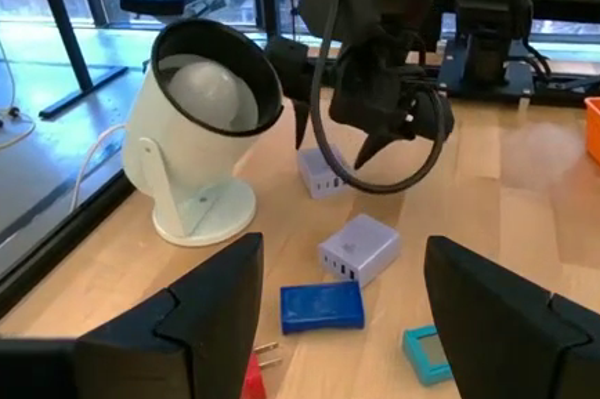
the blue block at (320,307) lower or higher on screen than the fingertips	lower
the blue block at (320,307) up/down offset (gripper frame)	down by 151 millimetres
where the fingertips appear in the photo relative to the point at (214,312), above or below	above
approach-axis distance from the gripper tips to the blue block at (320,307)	185 millimetres
